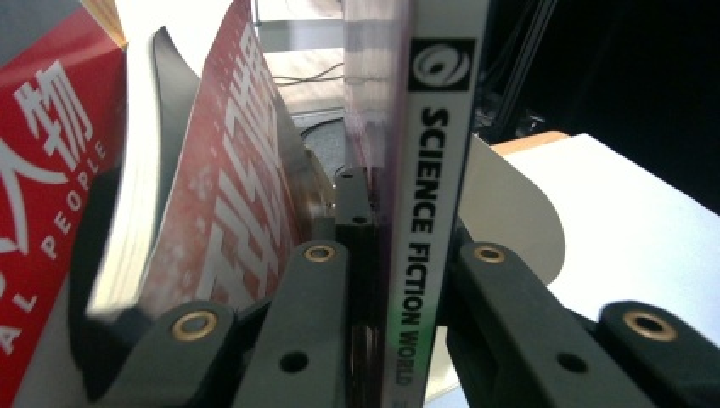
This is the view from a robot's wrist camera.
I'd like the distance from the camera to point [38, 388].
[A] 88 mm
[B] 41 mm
A

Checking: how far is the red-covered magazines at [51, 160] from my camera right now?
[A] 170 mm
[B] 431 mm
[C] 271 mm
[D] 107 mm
D

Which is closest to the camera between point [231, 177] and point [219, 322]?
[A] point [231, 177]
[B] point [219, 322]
B

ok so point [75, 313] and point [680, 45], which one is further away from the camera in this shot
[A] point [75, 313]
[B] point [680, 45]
B

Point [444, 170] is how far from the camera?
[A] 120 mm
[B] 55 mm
B

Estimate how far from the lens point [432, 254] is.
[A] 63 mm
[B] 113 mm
A

